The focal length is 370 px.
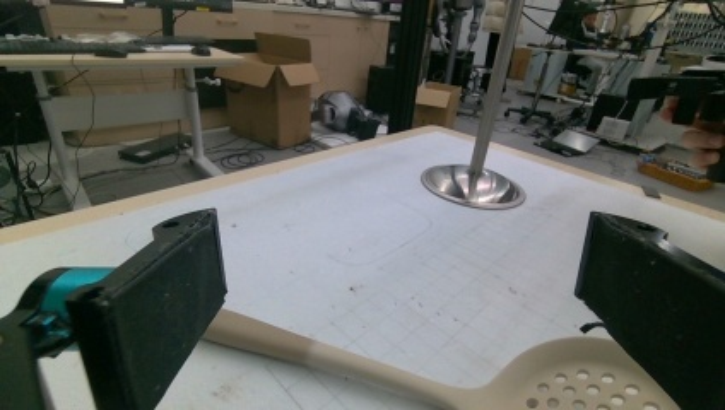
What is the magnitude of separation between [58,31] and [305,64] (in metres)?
1.178

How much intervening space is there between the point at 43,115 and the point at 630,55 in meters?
4.119

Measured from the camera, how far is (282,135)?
2294mm

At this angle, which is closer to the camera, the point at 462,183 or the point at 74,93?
the point at 462,183

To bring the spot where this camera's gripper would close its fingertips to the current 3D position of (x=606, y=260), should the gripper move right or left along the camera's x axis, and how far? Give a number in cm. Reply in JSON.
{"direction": "right", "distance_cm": 4.4}

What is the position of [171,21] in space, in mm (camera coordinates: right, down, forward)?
(-876, -849, 1704)

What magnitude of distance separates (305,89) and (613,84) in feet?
9.386

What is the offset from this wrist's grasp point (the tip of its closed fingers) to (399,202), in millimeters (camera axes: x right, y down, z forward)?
(40, -9, 371)

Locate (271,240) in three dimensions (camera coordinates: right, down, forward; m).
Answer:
(-0.090, 0.036, 0.373)

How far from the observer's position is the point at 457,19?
3212mm

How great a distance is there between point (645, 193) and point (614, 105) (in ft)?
10.614

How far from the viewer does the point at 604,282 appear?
0.267ft

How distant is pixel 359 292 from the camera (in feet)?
1.024

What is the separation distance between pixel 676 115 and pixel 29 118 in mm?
2218

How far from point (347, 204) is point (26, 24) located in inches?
69.49

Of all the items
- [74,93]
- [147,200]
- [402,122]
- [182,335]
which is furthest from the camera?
[74,93]

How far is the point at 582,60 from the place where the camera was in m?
3.695

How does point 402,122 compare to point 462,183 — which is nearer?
point 462,183

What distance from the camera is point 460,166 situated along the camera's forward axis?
58.3 cm

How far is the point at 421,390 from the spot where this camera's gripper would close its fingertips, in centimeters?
16.7

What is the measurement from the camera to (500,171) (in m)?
0.617

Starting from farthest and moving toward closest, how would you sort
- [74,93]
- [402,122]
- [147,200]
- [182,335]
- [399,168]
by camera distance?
[74,93], [402,122], [399,168], [147,200], [182,335]

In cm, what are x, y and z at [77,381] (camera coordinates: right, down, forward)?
(-16.6, 10.5, 21.6)

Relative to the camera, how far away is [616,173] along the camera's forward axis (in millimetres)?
2529

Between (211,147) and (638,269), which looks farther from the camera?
(211,147)

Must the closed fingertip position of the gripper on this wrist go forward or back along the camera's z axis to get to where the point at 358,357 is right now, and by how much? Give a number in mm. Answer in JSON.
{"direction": "forward", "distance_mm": 139}

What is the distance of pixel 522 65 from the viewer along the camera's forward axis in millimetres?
4134
